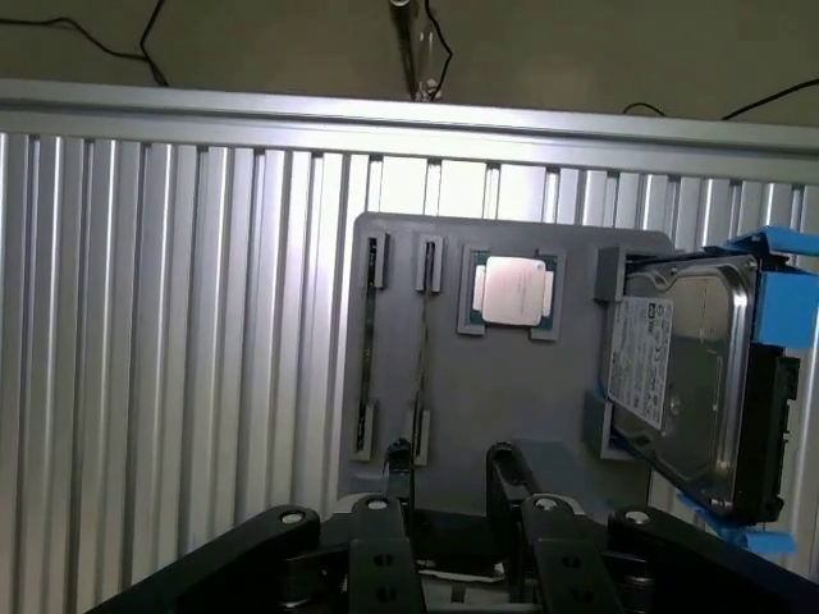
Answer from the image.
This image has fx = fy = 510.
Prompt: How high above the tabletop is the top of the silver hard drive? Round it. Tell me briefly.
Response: It reaches 6 inches.

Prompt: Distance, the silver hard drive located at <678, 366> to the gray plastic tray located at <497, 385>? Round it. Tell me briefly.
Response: Approximately 5 inches.

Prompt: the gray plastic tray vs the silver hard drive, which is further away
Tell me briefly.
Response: The gray plastic tray is farther.

